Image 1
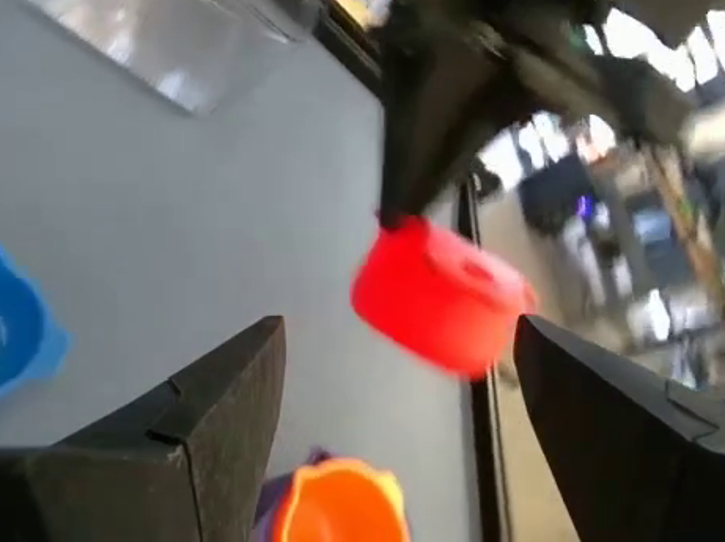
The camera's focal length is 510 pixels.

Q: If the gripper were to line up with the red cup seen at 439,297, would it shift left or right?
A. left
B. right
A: B
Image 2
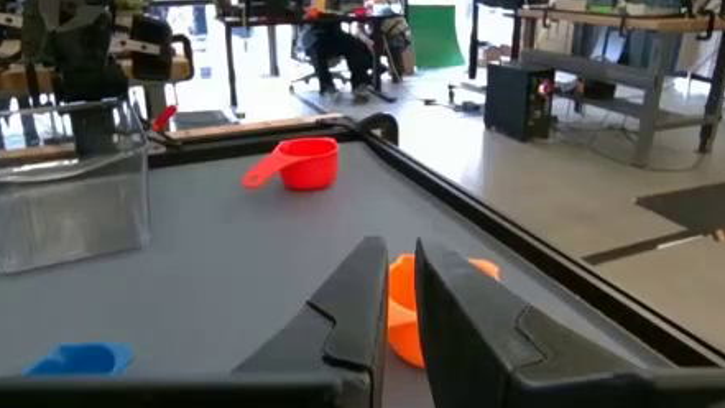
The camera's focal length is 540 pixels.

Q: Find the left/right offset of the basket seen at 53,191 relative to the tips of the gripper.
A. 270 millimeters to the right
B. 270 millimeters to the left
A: B
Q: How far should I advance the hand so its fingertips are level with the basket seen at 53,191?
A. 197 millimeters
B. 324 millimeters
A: B
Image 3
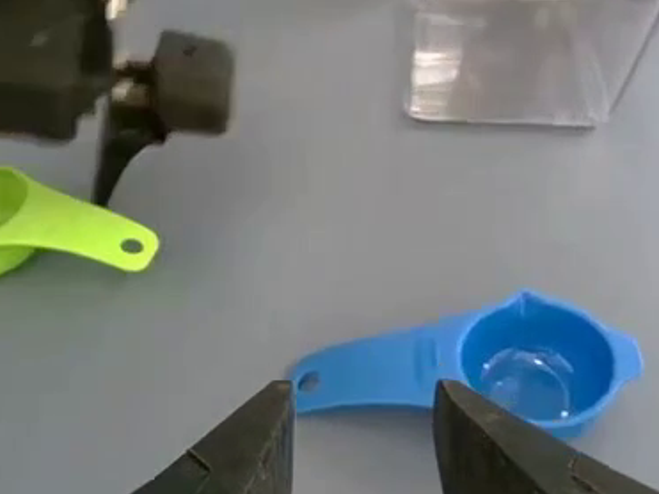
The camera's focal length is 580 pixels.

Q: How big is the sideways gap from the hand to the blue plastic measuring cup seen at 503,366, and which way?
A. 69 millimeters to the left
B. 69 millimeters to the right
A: B
